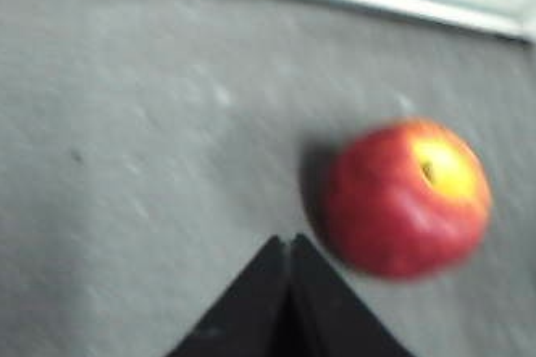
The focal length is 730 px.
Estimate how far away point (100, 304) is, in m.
0.28
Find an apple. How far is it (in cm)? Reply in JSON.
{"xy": [409, 197], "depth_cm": 31.4}
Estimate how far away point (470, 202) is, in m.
0.33
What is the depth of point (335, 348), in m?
0.08
